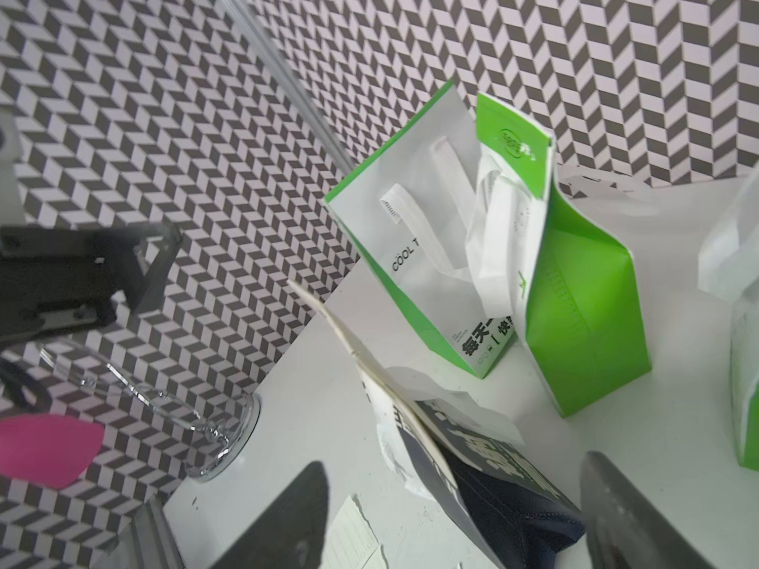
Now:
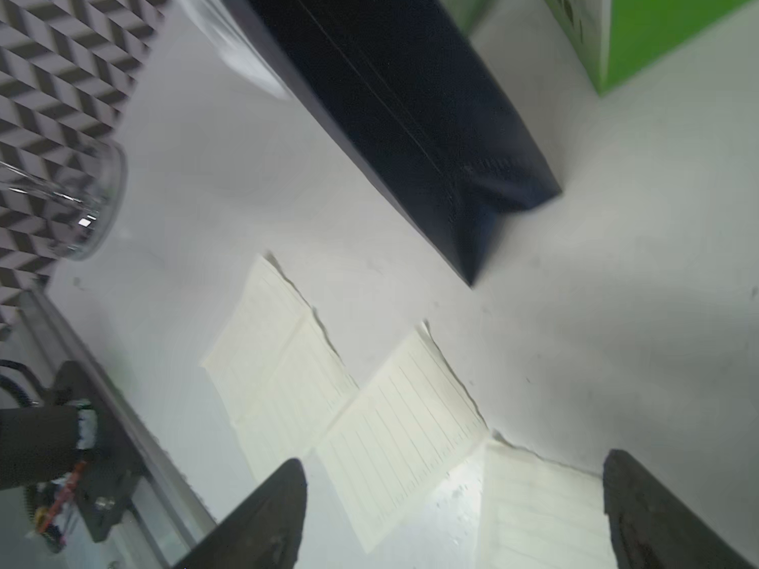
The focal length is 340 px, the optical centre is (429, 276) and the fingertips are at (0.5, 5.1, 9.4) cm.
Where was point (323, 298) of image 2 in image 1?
[389, 537]
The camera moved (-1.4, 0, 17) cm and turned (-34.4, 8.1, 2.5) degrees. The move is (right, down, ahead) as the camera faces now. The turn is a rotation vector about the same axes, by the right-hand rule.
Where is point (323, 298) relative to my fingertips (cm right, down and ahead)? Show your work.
Same point in image 1: (389, 537)
Lens distortion: small, but non-square pixels can throw off triangulation
Depth ≈ 24.4 cm
Right of the camera = (x − centre x) × depth ÷ focal length = (323 − 429) × 24.4 ÷ 340 = -7.6 cm
Down from the camera = (y − centre y) × depth ÷ focal length = (298 − 276) × 24.4 ÷ 340 = 1.6 cm
Offset = (right, down, depth) − fingertips = (-7.6, 1.6, 24.4) − (0.5, 5.1, 9.4) = (-8.1, -3.5, 15.0) cm
Between the fingers? no
